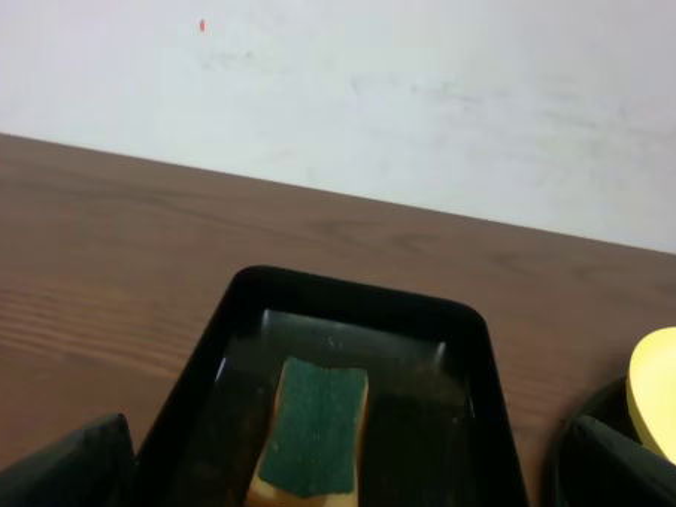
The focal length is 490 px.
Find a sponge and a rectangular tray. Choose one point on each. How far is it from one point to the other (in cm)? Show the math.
Sponge: pixel (303, 486), depth ≈ 25.0 cm
Rectangular tray: pixel (439, 474), depth ≈ 28.1 cm
Difference in the image plane ≈ 7.6 cm
Depth difference = 28.1 - 25.0 = 3.1 cm
Straight-line distance = √(difference in the image plane² + depth difference²) = √(7.6² + 3.1²) = 8.2 cm
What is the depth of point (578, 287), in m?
0.51
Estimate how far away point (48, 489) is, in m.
0.07
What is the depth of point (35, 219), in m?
0.44
